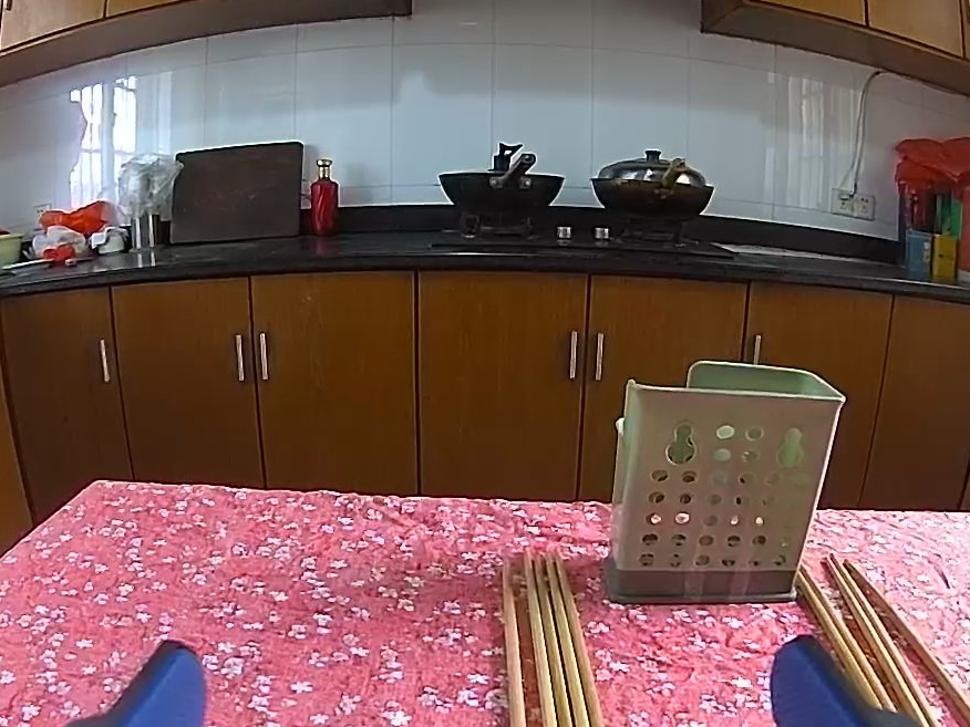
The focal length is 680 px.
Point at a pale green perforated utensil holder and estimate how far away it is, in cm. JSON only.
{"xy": [723, 485], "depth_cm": 38.9}
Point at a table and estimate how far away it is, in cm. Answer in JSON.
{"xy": [297, 579], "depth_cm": 43.6}
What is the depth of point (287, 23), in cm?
169.2
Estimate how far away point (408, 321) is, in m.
1.472
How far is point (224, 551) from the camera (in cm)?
46.2
